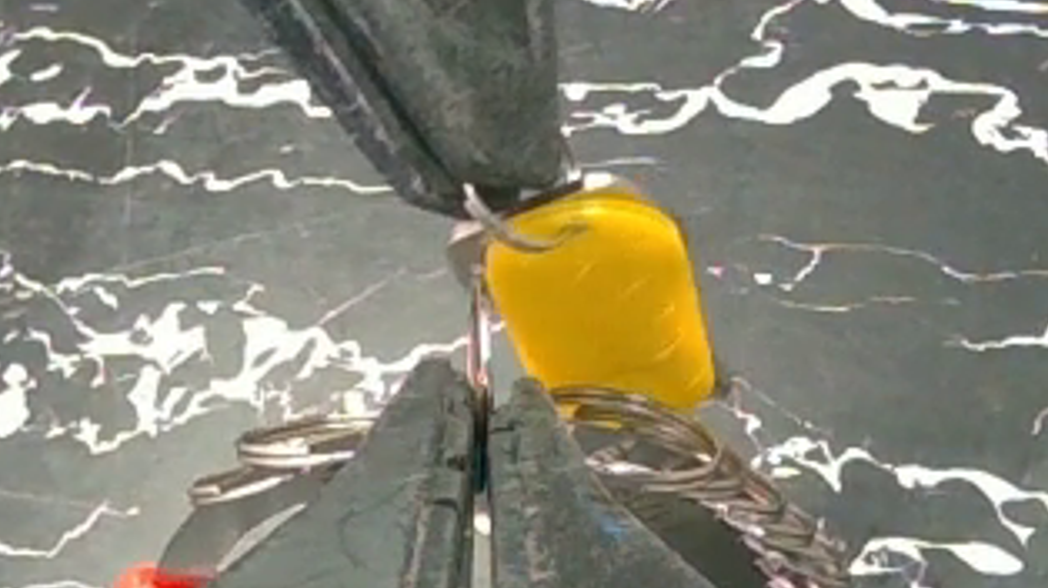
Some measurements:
the yellow tag real width (cm) = 2.1
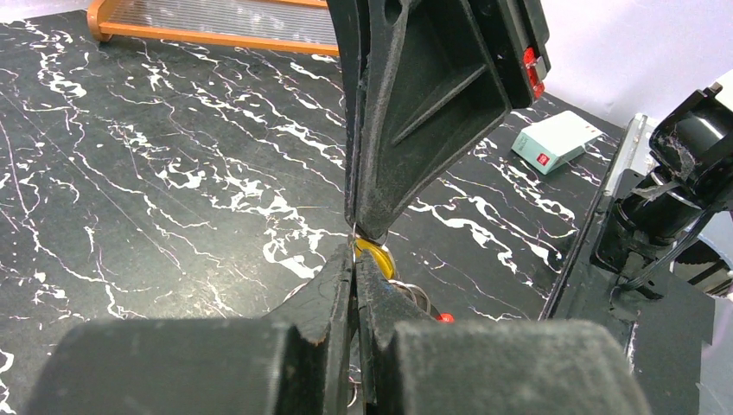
the white box real width (cm) = 6.2
